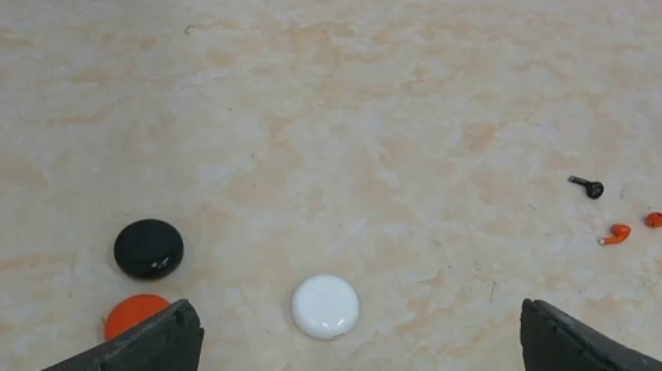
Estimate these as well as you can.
**Between the black disc at column 150, row 250 and the white disc at column 326, row 307, what's the distance?**
Taking depth into account, the black disc at column 150, row 250 and the white disc at column 326, row 307 are 0.135 m apart.

**To grasp the white disc at column 326, row 307, what opening width is needed?**
For the white disc at column 326, row 307, the width is 0.050 m.

**Could you estimate how far the white disc at column 326, row 307 is from the camera?**
From the viewpoint of this photo, the white disc at column 326, row 307 is 0.401 m away.

